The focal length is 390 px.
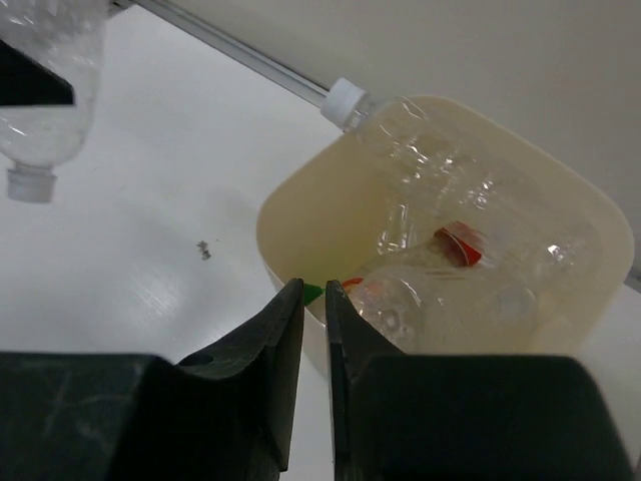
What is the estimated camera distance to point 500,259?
0.323 meters

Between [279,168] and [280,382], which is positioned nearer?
[280,382]

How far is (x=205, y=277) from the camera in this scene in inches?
20.49

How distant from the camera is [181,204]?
0.575 metres

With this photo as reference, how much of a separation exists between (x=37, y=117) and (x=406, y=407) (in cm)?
36.4

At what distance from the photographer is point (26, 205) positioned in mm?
570

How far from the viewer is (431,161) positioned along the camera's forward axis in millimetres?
300

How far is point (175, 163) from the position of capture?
2.010 feet

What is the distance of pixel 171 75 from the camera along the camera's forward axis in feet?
2.339

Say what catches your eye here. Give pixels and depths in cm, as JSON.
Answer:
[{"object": "cream translucent plastic bin", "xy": [272, 215], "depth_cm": 27.0}]

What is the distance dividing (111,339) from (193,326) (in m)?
0.100

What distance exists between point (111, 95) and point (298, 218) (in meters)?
0.576

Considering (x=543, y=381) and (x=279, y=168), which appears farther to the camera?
(x=279, y=168)

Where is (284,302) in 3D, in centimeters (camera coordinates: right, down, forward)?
(-1.3, 1.9, 11.6)

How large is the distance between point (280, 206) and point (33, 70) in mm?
210

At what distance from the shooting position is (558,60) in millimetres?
423

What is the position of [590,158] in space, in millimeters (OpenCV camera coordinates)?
(320, -97, 477)

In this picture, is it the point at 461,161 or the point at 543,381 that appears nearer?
the point at 543,381
